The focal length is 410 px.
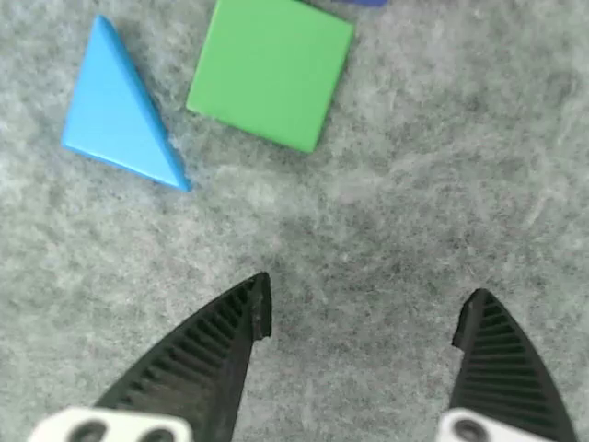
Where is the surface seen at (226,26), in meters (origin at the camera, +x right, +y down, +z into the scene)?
(-0.019, -0.049, 0.105)

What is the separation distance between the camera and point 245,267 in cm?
12.5

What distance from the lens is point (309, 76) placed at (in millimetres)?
109

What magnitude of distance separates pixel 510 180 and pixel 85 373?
142 millimetres

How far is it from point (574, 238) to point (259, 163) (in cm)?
10.3

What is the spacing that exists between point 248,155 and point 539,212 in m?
0.092

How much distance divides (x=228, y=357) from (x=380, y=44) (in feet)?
0.305

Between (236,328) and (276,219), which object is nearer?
(236,328)

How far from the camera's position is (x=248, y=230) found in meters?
0.123

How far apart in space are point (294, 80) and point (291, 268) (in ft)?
0.177

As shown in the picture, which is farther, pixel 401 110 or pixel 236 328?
pixel 401 110

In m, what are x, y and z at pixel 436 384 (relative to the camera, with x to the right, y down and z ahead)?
(0.044, 0.054, 0.137)

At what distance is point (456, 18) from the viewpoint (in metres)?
0.120

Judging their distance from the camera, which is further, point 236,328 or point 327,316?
point 327,316

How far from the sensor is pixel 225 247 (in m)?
0.123

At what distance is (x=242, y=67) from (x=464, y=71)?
6.5 cm

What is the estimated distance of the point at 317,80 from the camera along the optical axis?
11.0 cm

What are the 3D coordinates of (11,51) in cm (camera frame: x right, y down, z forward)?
(-7.9, -4.6, 11.1)

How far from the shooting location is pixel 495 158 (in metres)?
0.126

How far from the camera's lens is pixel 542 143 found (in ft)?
0.417

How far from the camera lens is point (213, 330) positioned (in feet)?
0.318
